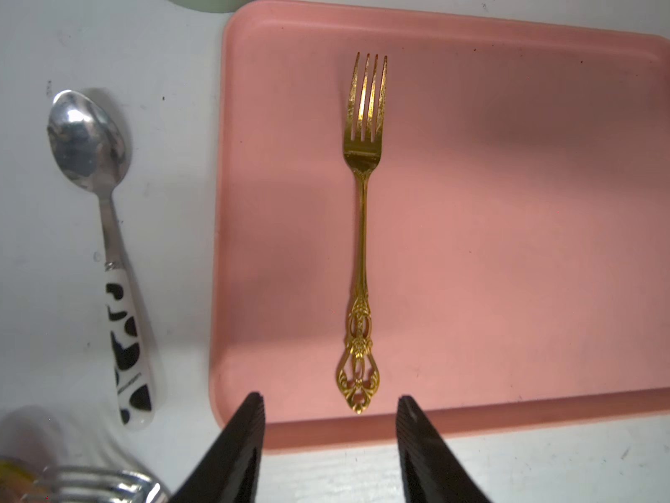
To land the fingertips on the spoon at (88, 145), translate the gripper 14.6 centimeters to the left, 6.2 centimeters up and 11.3 centimeters forward.
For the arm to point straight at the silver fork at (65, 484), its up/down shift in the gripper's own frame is 8.2 centimeters down.
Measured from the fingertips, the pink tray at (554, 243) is 19.9 centimeters away.
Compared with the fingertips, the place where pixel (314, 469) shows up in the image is lower.
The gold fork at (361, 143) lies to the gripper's right.
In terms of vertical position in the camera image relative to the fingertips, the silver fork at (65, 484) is further down.
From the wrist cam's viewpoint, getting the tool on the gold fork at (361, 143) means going up.
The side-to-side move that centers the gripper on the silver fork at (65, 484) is 14.0 centimeters to the left.
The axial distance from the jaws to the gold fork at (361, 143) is 13.9 centimeters.
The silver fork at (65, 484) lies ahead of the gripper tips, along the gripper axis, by 1.6 centimeters.
